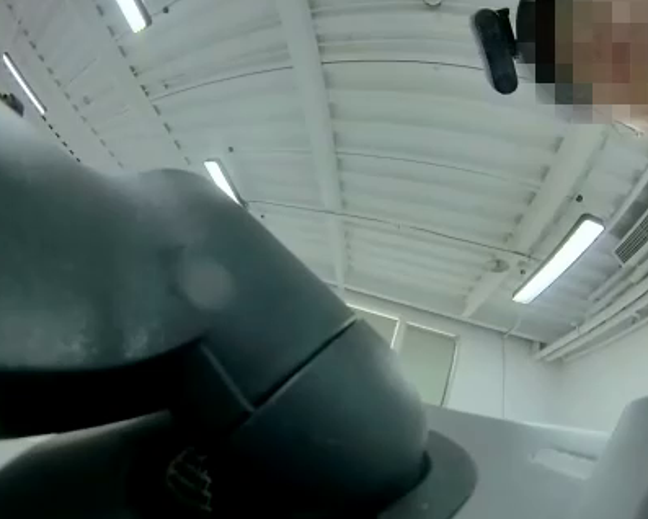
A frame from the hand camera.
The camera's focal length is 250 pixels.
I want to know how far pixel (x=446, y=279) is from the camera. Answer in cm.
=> 283.9 centimetres
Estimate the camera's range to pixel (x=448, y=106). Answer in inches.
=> 54.8 inches
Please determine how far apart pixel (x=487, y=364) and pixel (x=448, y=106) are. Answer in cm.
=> 311.5 centimetres
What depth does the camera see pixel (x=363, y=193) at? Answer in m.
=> 2.286 metres
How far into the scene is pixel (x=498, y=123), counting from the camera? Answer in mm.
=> 1328 millimetres
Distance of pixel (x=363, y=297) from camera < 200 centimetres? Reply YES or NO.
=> NO
